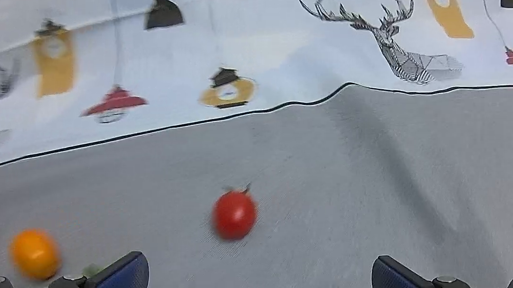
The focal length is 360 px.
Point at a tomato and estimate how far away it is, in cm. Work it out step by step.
Pixel: (234, 214)
Edges: (230, 190), (237, 240)
Apparent span = sqrt((237 - 230)**2 + (240 - 190)**2) = 50 px
Actual span ~ 3.6 cm
Distance from the camera = focal length * actual span / apparent span = 360 * 3.6 / 50 = 25.9 cm
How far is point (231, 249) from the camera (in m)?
0.239
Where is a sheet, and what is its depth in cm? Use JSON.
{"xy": [217, 46], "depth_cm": 45.8}
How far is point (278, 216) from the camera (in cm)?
25.7
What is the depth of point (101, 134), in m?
0.360
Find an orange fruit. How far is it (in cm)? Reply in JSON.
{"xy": [35, 253], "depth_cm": 21.3}
